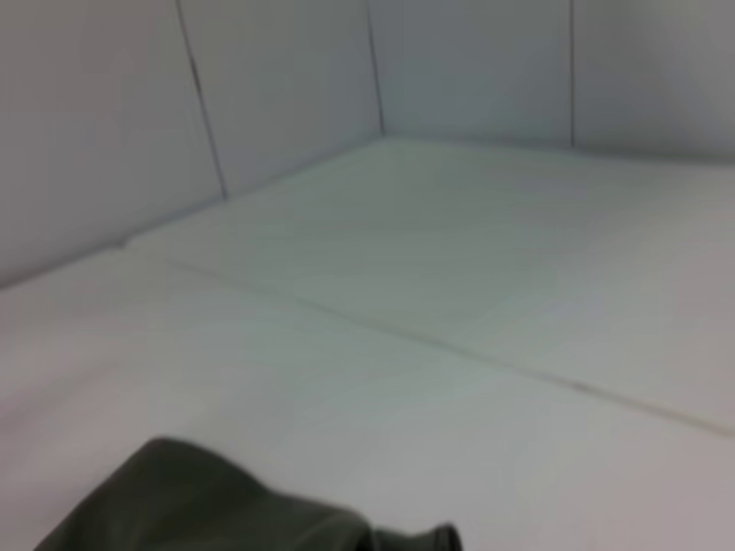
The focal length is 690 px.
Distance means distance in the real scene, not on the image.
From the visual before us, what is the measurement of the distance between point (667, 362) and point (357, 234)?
0.459m

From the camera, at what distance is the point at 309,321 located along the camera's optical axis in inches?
27.70

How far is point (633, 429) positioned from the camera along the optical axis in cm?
48.5

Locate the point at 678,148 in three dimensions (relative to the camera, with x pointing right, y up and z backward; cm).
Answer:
(42.3, 18.0, -97.8)

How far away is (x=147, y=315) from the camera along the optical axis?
77.4 cm

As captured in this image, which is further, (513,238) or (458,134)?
(458,134)

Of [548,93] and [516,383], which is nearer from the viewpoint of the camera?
[516,383]

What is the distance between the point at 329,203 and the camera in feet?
3.451

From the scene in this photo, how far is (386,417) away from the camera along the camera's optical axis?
537mm

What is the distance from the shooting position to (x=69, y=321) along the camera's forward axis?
786 mm

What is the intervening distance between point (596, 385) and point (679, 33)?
594 mm

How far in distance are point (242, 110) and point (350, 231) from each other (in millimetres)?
307

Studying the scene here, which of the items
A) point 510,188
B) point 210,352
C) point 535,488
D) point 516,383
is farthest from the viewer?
point 510,188

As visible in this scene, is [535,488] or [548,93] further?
[548,93]

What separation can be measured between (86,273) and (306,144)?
441mm

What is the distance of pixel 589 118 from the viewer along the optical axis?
3.409 ft

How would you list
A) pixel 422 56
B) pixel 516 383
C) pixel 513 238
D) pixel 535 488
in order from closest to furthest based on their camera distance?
1. pixel 535 488
2. pixel 516 383
3. pixel 513 238
4. pixel 422 56

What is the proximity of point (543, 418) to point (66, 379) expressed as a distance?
445 millimetres

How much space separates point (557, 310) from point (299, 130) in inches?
26.17

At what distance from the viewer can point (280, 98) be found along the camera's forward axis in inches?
44.64

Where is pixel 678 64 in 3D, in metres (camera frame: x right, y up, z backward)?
(0.403, 0.282, -0.932)

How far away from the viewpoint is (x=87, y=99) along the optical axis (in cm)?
91.1

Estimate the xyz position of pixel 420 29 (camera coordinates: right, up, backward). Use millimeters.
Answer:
(78, 415, -1168)
